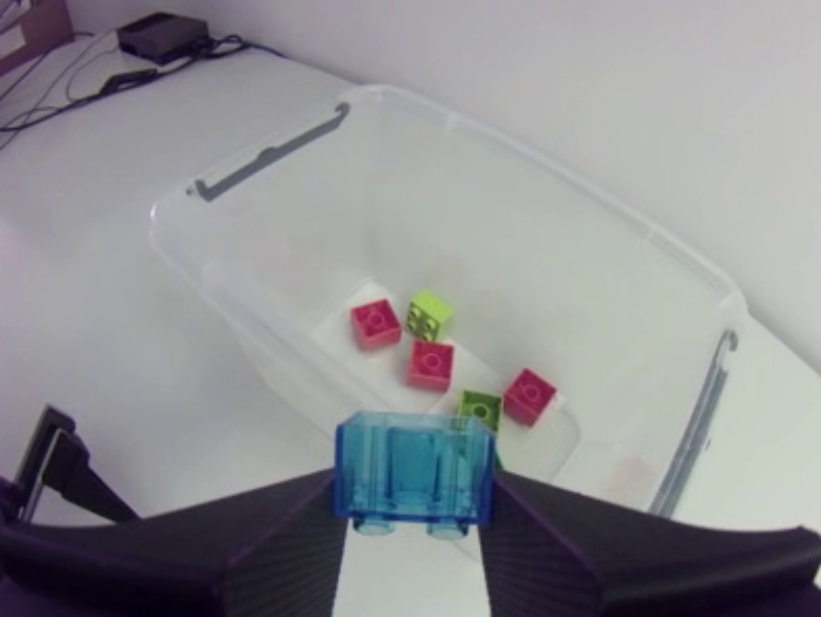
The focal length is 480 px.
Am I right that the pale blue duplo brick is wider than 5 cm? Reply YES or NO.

NO.

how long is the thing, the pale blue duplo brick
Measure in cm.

3.2 cm.

